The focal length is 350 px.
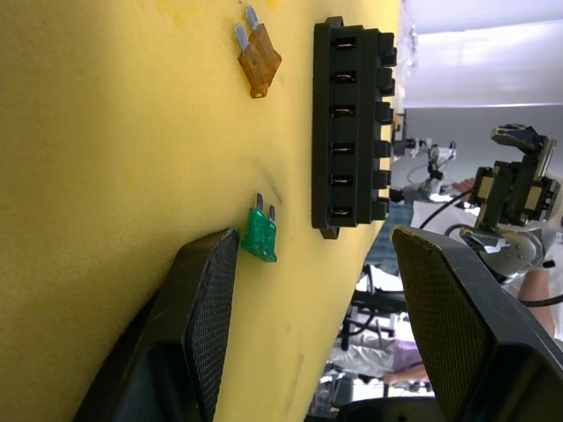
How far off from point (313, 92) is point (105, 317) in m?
0.134

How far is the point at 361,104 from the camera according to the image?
0.534 feet

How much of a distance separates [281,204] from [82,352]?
86 millimetres

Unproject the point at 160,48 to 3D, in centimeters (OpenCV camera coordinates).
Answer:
(-2.5, -3.2, 7.2)

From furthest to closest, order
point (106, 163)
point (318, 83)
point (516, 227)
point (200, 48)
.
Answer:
point (516, 227), point (318, 83), point (200, 48), point (106, 163)

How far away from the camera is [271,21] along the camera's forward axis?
0.117 meters

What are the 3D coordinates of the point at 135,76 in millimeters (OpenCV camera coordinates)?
(-28, -25, 66)

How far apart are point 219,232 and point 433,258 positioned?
5.2 centimetres

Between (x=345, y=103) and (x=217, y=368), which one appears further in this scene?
(x=345, y=103)

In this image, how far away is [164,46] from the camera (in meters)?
0.073

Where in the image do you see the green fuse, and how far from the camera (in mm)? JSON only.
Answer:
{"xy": [261, 236], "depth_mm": 110}

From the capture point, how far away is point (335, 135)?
168 mm

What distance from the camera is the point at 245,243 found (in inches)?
4.16

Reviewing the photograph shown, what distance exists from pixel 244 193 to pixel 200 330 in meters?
0.052

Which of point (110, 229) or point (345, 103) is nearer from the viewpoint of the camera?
point (110, 229)

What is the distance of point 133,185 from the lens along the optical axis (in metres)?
0.067

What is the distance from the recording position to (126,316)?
67 millimetres

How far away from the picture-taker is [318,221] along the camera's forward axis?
170mm
